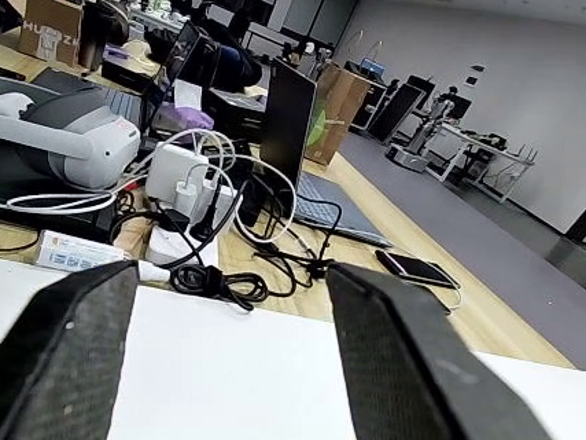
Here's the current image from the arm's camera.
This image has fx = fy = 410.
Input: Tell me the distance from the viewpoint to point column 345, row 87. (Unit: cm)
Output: 128.2 cm
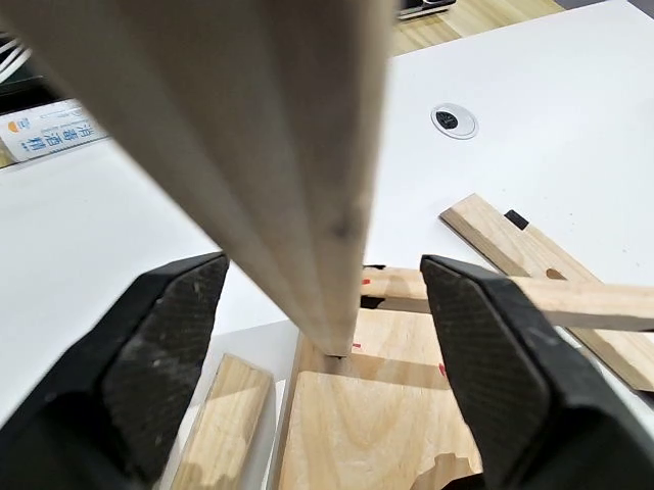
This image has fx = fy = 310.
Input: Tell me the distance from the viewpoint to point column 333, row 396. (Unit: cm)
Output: 19.6 cm
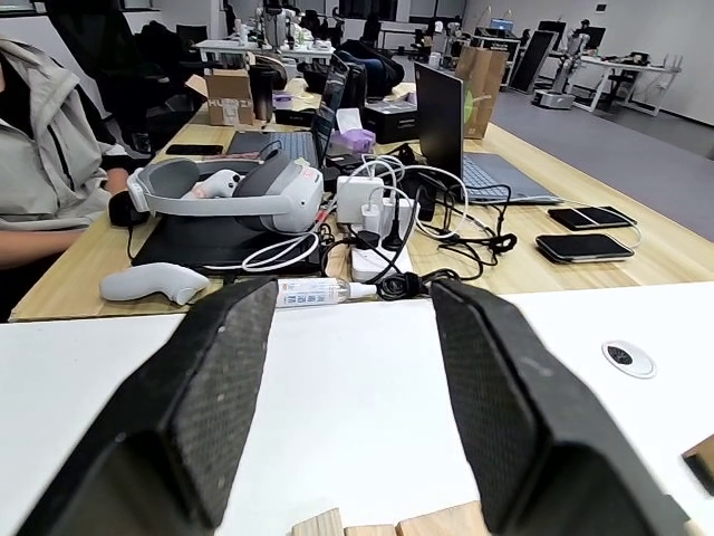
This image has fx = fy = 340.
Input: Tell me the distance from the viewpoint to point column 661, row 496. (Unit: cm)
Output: 4.2 cm
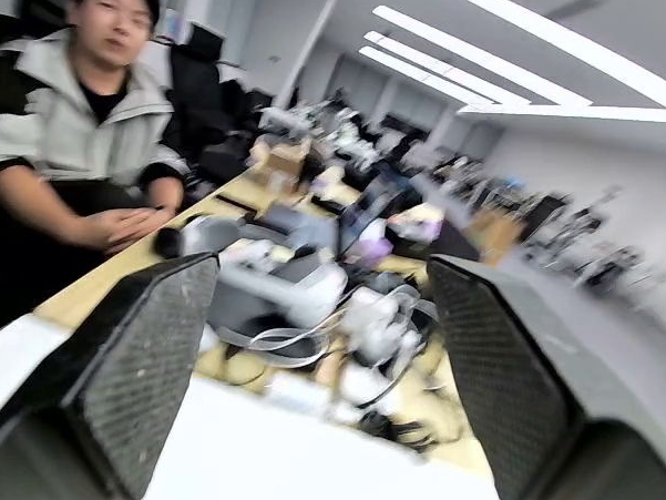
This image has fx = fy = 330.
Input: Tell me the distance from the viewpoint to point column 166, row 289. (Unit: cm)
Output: 7.0 cm
